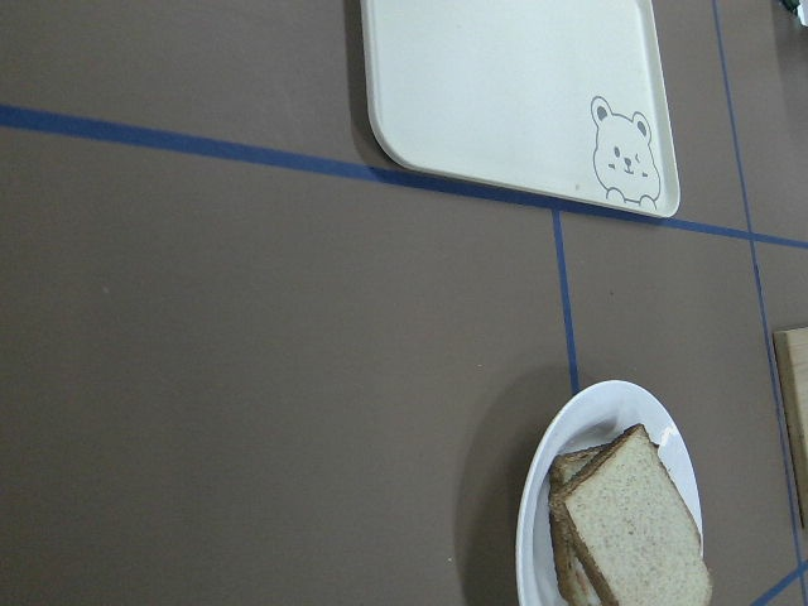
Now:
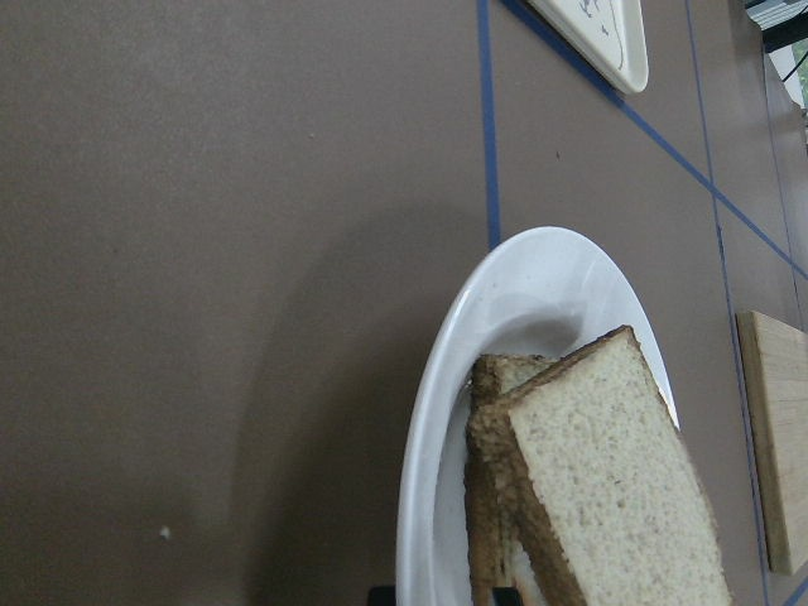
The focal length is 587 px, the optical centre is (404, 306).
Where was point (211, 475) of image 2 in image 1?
[461, 535]
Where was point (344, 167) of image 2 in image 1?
[494, 374]
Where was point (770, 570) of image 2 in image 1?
[802, 527]
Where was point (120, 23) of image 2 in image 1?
[407, 359]
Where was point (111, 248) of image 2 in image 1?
[419, 456]
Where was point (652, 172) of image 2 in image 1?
[688, 259]
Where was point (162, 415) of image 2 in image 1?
[443, 516]
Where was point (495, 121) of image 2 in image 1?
[569, 297]
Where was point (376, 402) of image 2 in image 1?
[520, 487]
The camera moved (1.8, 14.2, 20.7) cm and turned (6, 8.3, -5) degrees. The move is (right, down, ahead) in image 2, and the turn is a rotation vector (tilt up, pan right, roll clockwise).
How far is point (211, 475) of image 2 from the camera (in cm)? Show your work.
In image 1: (461, 535)
Lens distortion: small
Without the rotation = (461, 535) rotated by (-6, -8.3, 5) degrees = (353, 609)
Shift in x = 353 - 211 = 142 px
Pixels from centre = 353 - 404 = -51 px
Depth = (focal length * move right - pixels from centre * move ahead) / shift = (587 * 1.8 - (-51) * 20.7) / 142 = (1056.6 - (-1055.7)) / 142 = 2112.3 / 142 = 14.9 cm
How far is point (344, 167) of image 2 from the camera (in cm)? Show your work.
In image 1: (494, 374)
Lens distortion: small
Without the rotation = (494, 374) rotated by (-6, -8.3, 5) degrees = (400, 440)
Shift in y = 440 - 167 = 273 px
Pixels from centre = 440 - 306 = 134 px
Depth = (focal length * move down - pixels from centre * move ahead) / shift = (587 * 14.2 - 134 * 20.7) / 273 = (8335.4 - 2773.8) / 273 = 5561.6 / 273 = 20.4 cm
